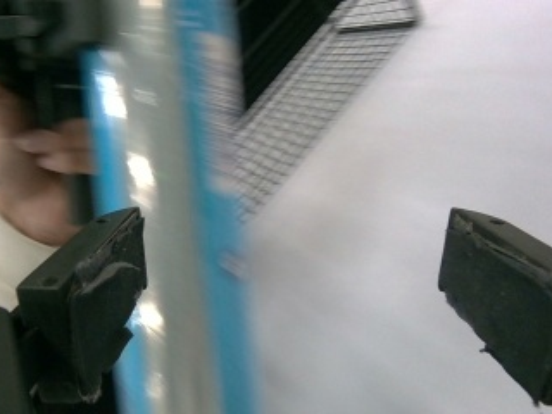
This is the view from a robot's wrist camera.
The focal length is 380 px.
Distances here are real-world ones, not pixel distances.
### Determine the distance from the spot at <280, 382> to the spot at <376, 370>. Tell me briefly.
Somewhere around 6.9 cm.

### Determine the distance from the spot at <464, 199> to the spot at <516, 168>. Tell me briefly.
Somewhere around 3.6 cm.

### Determine the distance from the spot at <18, 114> to the spot at <88, 356>. Tell me briefly.
Somewhere around 18.0 cm.

### I'm trying to tell which is farther from the camera, the spot at <376, 370> or the spot at <126, 264>. Tell me briefly.
The more distant is the spot at <376, 370>.

